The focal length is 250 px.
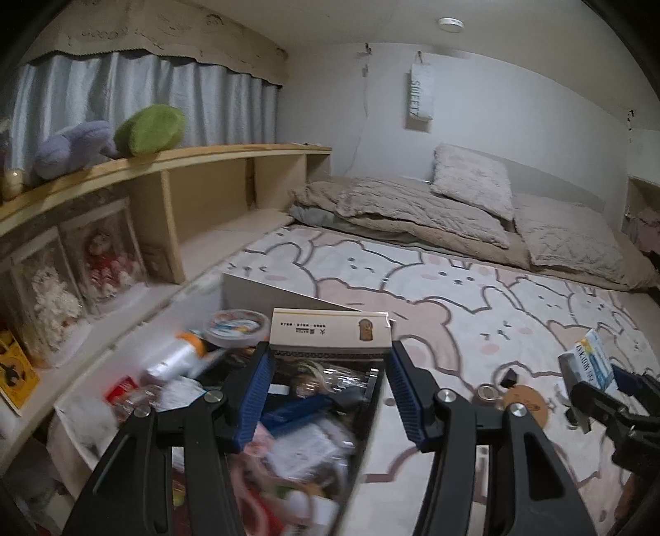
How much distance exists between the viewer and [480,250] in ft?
2.580

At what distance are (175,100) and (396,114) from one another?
99.6 cm

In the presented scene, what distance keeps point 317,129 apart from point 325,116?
8.4 cm

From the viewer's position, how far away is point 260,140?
3.561ft

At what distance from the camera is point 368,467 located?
0.229 meters

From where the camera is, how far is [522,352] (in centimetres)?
38.7

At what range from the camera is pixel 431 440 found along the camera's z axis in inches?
2.39

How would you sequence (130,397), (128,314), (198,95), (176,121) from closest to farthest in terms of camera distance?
(130,397) → (176,121) → (128,314) → (198,95)

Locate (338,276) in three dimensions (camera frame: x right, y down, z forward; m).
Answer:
(0.027, -0.017, 0.636)

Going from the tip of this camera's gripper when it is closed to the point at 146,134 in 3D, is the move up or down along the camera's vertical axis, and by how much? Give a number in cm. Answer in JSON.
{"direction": "up", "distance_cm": 28.1}

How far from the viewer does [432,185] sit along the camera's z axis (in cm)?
91.3

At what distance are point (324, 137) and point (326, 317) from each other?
1344 millimetres

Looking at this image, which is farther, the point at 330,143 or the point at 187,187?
the point at 330,143

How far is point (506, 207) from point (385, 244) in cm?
58.4

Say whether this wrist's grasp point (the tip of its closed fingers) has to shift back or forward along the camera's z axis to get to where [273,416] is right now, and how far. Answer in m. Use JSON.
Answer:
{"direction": "forward", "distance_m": 0.069}

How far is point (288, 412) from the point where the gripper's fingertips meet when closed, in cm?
11.4

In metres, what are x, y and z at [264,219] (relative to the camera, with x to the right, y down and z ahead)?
(-0.246, -0.246, 0.939)

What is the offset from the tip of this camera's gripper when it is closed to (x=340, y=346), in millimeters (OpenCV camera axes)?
(6, -7, -21)

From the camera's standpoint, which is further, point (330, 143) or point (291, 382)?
point (330, 143)

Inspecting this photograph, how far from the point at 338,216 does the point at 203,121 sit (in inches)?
25.32

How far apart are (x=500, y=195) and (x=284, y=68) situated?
128.9cm

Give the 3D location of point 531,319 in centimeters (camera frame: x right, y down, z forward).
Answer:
(51.0, 9.1, 47.8)

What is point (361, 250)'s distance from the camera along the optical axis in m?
0.779

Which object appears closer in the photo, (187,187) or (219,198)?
(187,187)

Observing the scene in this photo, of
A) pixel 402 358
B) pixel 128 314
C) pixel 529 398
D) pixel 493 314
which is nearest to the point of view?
pixel 402 358

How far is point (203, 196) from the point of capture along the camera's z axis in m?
0.799

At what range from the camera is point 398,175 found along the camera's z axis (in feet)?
3.886
